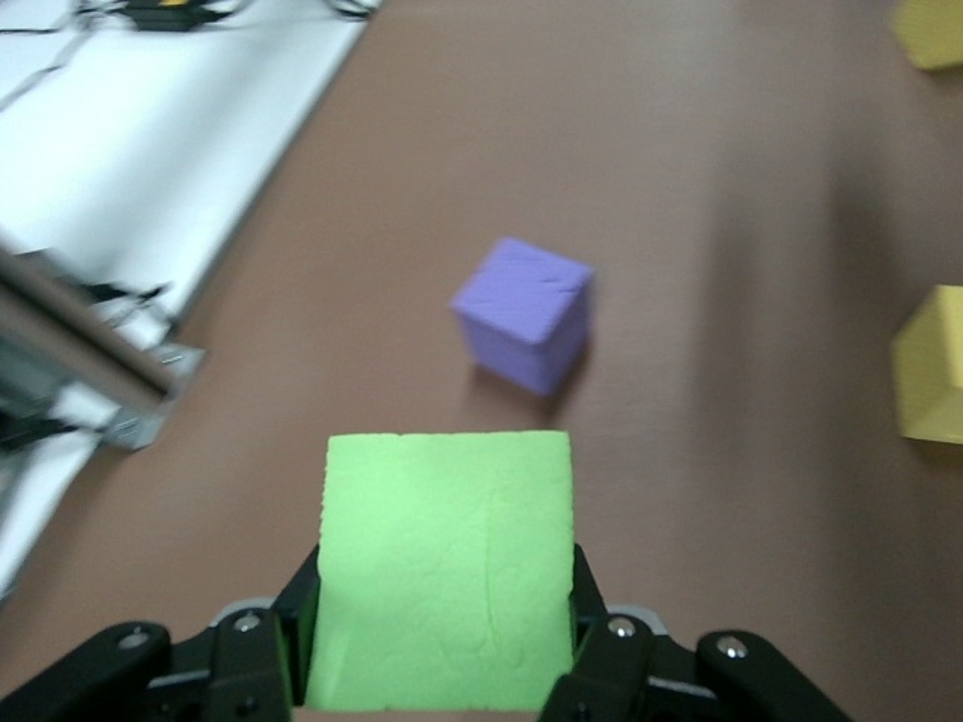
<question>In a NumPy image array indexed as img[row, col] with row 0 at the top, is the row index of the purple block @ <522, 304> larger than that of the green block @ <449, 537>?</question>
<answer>no</answer>
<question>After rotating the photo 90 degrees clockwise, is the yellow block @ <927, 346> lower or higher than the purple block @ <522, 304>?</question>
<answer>lower</answer>
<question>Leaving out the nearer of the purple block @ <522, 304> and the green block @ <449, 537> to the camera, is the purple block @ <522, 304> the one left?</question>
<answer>yes</answer>
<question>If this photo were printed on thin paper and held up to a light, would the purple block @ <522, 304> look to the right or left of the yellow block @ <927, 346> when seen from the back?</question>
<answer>right</answer>
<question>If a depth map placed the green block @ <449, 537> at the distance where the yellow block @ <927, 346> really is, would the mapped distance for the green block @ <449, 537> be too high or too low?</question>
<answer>too high</answer>
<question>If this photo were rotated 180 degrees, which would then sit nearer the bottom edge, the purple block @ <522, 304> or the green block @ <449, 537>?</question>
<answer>the purple block</answer>
